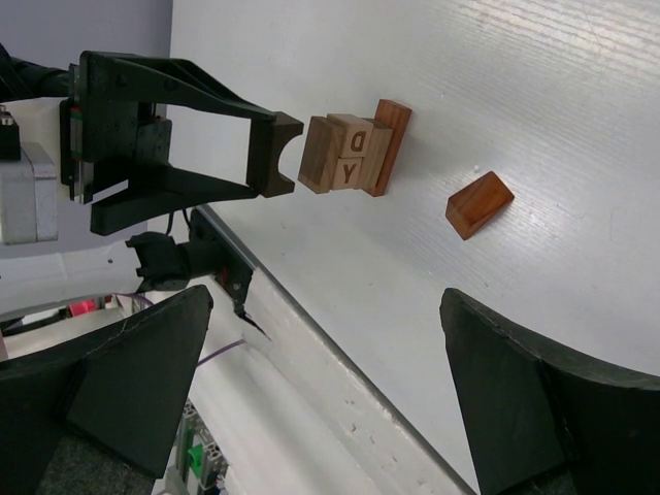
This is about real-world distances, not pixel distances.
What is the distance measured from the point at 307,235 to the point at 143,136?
0.855 ft

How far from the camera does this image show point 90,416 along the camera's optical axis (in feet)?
0.261

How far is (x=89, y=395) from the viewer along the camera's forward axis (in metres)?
0.079

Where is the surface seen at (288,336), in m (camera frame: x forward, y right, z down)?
(0.583, -0.072, 0.131)

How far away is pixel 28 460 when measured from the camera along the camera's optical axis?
6.6 centimetres

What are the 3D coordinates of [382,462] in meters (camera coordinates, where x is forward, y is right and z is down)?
(0.487, 0.053, 0.263)

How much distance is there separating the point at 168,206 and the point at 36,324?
4.358 feet

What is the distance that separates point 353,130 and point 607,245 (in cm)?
20.7

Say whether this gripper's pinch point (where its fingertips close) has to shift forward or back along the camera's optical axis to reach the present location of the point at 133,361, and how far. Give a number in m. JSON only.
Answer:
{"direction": "back", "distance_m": 0.054}

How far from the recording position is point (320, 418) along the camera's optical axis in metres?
0.578

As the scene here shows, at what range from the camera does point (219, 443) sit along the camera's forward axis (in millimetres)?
881

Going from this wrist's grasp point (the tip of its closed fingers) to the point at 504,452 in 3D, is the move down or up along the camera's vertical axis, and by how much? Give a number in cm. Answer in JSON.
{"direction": "down", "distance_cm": 2.9}

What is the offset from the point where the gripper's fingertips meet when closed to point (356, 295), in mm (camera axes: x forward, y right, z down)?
(323, 26, 40)

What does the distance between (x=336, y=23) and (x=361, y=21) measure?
0.036 m

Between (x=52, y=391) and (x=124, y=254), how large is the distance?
1.805 ft

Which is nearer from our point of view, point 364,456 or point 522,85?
point 522,85

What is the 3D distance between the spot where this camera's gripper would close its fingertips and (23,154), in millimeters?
162

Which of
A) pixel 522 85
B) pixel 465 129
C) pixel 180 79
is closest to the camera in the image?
pixel 180 79

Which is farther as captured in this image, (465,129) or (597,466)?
(465,129)

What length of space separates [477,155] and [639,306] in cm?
15.9

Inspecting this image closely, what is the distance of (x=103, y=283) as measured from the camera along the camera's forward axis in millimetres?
533

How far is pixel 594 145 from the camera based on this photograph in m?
0.271

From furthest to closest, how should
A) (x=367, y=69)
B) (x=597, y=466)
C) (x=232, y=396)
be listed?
(x=232, y=396) → (x=367, y=69) → (x=597, y=466)

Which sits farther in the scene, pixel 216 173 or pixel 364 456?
pixel 216 173

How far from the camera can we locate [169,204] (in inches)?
11.17

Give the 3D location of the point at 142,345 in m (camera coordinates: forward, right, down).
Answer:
(0.100, -0.049, 0.025)

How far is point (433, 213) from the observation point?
37.4cm
